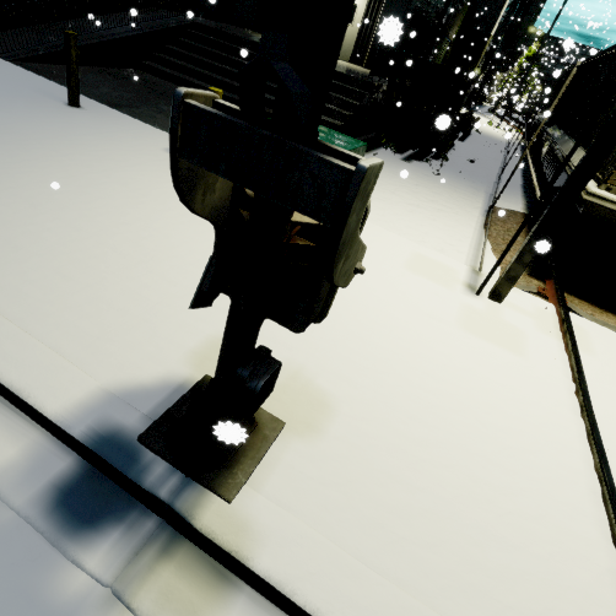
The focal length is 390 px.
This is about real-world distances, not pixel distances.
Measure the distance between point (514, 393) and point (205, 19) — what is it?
1818 cm

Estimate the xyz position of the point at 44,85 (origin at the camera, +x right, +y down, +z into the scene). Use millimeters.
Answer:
(-5326, -4493, 7623)

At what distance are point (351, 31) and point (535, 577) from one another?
781 inches

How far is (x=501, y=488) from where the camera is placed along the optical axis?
291cm

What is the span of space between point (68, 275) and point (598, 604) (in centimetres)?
446

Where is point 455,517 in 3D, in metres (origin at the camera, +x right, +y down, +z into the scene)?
(0.95, 1.36, 2.62)

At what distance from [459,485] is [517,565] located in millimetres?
521

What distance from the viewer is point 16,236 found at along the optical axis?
3.57 metres

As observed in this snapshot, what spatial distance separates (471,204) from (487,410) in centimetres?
771

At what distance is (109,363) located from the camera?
8.98ft

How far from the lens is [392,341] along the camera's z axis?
13.1 feet

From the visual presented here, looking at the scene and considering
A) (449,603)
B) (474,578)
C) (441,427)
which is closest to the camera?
(449,603)

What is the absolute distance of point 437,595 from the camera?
2196mm

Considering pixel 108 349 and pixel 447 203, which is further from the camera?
pixel 447 203

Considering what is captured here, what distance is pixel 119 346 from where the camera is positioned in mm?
2881

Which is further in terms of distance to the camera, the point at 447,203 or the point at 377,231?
the point at 447,203

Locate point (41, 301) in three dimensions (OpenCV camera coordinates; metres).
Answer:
(-2.13, -0.05, 3.00)

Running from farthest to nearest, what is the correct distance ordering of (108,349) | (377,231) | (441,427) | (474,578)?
(377,231) → (441,427) → (108,349) → (474,578)

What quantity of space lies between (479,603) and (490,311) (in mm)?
3610

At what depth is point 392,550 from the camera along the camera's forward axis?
2312 mm

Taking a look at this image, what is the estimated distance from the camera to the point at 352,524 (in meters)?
2.36

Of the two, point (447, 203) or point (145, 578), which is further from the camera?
point (447, 203)

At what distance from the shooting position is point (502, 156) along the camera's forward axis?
18672mm
